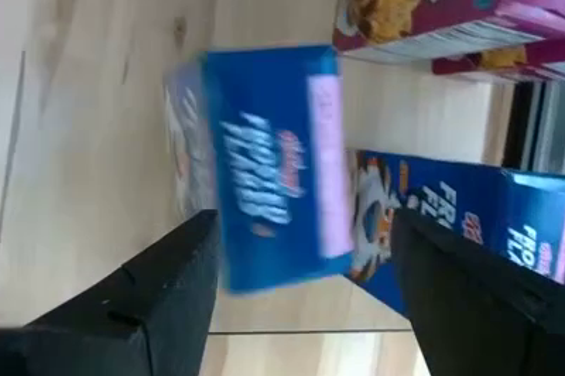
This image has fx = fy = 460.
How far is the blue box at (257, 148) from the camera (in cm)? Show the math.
Real size ≈ 6.8 cm
Edges: (250, 51), (268, 288)
Size in pixels = √((268 - 250)² + (288 - 51)²) = 238 px
Depth = focal length × real size / size in pixels = 460 × 6.8 / 238 = 13.1 cm
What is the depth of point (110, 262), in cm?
28.2
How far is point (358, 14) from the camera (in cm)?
24.6
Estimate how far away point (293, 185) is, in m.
0.134
